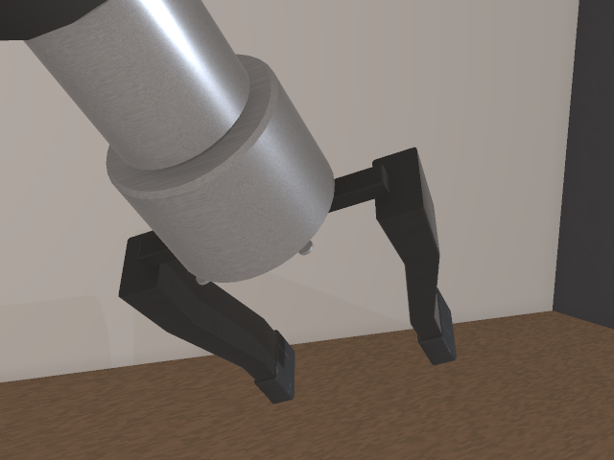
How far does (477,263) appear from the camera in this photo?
15.272 feet

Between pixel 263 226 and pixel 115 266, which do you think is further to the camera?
pixel 115 266

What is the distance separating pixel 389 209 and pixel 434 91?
4.153 metres

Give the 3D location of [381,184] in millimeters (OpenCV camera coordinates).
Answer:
(22, -14, 276)

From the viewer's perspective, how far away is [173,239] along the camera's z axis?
26.4 cm

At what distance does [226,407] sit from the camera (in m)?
3.302

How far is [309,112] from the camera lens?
3.995 metres

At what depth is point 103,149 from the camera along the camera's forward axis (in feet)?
11.595

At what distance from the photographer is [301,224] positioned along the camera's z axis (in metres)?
0.267

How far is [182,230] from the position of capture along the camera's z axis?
25.7cm

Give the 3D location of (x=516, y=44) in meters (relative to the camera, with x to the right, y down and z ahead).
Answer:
(1.034, -0.915, 4.566)

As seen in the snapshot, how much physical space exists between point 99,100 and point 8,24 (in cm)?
3.1

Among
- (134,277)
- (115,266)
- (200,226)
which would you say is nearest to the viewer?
(200,226)

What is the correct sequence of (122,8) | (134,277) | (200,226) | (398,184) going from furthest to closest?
1. (134,277)
2. (398,184)
3. (200,226)
4. (122,8)

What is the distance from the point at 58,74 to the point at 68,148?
3349 millimetres

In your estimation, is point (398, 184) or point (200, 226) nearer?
point (200, 226)

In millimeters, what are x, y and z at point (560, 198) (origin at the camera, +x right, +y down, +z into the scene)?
(1343, -165, 4901)

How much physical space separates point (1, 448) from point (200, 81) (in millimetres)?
2875

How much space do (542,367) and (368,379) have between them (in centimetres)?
80.1

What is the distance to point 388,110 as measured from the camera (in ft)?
13.829

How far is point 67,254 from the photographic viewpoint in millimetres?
3524

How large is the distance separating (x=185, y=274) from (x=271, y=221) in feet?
0.232

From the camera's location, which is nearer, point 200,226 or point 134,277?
point 200,226
